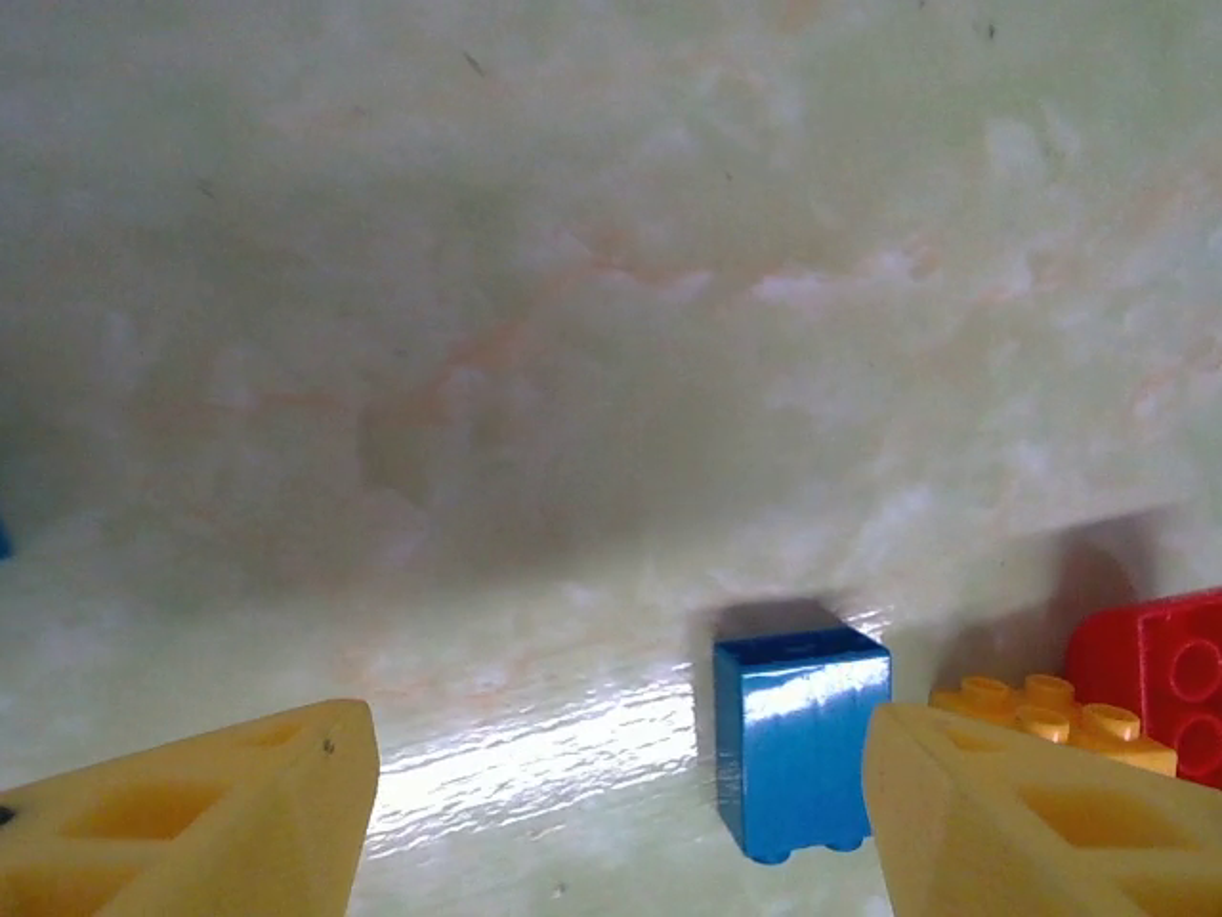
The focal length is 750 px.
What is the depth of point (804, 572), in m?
0.16
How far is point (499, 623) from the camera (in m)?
0.15
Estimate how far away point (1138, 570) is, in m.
0.17
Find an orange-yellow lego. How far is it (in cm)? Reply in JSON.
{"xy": [1041, 707], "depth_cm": 15.3}
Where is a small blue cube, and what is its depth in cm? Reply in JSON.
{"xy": [799, 696], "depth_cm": 14.4}
